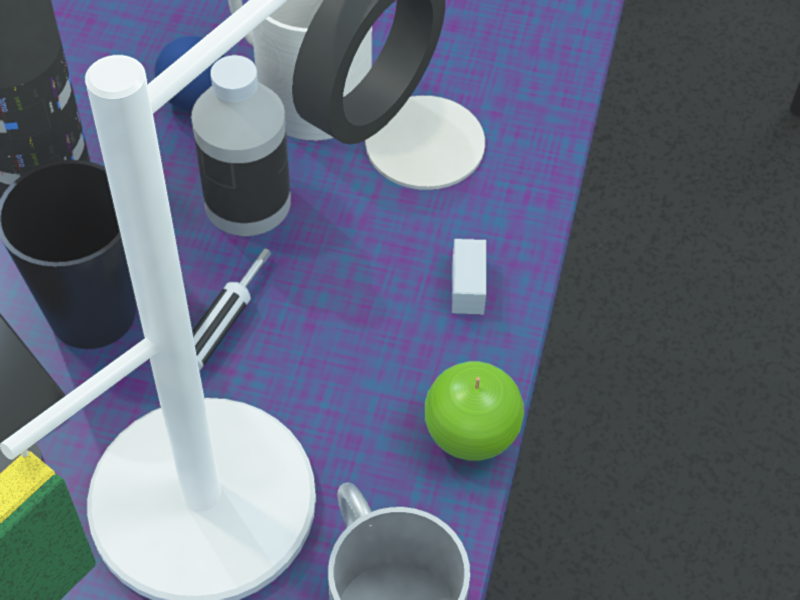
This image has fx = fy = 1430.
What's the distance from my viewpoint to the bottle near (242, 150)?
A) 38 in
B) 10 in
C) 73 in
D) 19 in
A) 38 in
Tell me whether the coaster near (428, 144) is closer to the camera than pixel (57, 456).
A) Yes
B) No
B) No
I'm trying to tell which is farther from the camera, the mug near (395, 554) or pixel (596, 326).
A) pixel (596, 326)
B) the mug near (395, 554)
A) pixel (596, 326)
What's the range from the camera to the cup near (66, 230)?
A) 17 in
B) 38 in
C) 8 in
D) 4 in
B) 38 in
